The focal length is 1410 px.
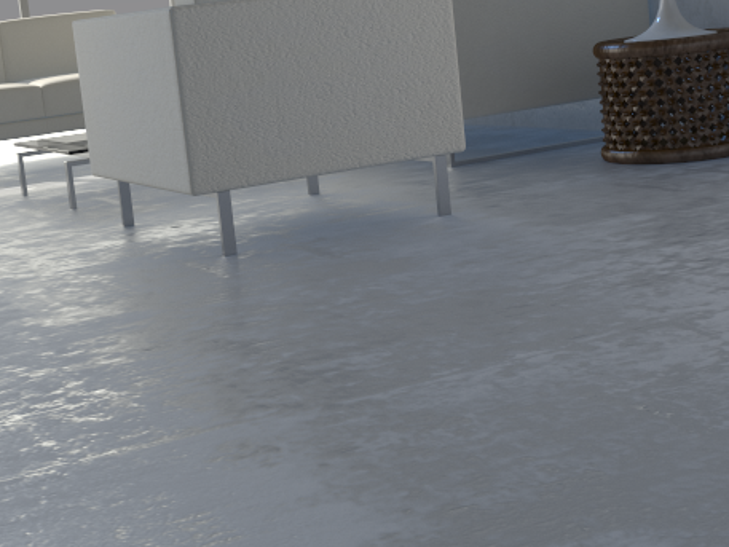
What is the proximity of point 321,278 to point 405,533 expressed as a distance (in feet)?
4.79

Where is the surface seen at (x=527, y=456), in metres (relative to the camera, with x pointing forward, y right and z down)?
(1.72, 0.19, 0.22)

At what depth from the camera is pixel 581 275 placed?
2.72m

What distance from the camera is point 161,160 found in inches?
134

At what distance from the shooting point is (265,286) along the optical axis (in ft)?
9.57

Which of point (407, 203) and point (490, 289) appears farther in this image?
point (407, 203)

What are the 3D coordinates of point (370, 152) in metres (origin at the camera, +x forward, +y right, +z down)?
(3.46, 0.01, -0.30)

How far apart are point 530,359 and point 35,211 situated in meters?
2.77

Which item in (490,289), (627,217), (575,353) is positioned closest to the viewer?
(575,353)

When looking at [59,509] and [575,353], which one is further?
[575,353]

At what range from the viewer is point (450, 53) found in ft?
11.6

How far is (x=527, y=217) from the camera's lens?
3438 mm

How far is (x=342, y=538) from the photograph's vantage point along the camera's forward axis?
151 centimetres

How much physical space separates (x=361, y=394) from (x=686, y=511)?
2.11 feet

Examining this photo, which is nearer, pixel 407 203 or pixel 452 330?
pixel 452 330

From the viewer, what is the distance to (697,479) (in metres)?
1.59

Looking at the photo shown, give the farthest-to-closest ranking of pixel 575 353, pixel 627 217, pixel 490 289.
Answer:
pixel 627 217 > pixel 490 289 > pixel 575 353

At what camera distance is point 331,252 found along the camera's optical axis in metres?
3.23

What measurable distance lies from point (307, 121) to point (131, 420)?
1.47 m

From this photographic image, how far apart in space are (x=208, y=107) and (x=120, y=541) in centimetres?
182

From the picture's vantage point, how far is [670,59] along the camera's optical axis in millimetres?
4060

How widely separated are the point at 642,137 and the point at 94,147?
61.8 inches

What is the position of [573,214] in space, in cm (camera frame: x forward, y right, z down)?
(341, 49, -14)
